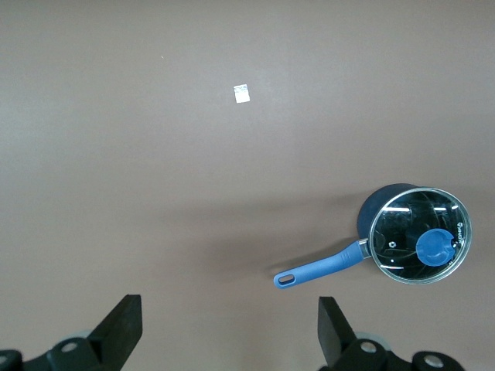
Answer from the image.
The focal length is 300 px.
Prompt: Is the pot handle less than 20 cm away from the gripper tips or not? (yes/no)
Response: No.

